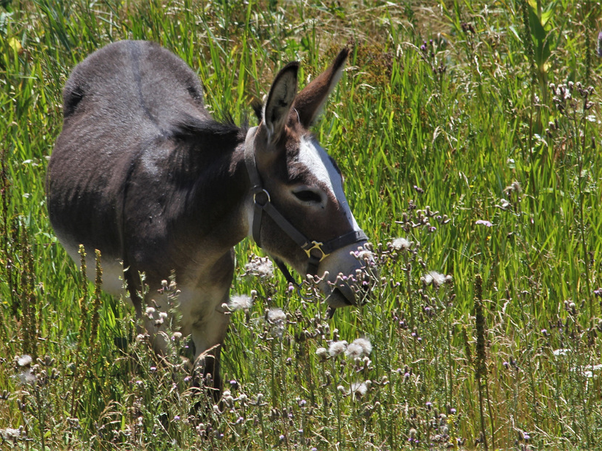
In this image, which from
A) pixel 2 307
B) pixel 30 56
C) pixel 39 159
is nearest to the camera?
pixel 2 307

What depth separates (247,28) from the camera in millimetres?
11899

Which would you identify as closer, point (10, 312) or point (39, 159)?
point (10, 312)

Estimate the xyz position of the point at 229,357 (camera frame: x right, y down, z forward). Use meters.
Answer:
(-0.38, 0.71, 7.77)

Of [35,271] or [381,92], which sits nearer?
[35,271]

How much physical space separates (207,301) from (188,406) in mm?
2202

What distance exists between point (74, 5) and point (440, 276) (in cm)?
829

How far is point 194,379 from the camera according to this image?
6.40 metres

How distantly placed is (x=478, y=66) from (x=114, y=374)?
4341 mm

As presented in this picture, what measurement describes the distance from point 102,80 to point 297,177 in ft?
10.9

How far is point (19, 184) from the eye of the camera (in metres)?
9.76

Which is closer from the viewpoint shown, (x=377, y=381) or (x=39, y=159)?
(x=377, y=381)

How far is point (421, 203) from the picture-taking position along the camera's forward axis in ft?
29.1

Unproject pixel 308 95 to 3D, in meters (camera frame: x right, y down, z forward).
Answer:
(0.03, -0.57, 6.32)

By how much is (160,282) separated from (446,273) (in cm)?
223

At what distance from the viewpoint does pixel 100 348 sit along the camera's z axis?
7.82 metres

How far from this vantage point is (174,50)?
37.8 ft

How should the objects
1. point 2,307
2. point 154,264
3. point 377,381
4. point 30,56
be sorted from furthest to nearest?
point 30,56
point 2,307
point 154,264
point 377,381

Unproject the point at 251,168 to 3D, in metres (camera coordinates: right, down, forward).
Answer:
(-0.20, -0.24, 6.05)

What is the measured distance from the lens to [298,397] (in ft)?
18.2

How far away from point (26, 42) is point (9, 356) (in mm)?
6147

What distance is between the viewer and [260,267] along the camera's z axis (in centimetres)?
532

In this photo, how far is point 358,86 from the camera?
10.8 metres
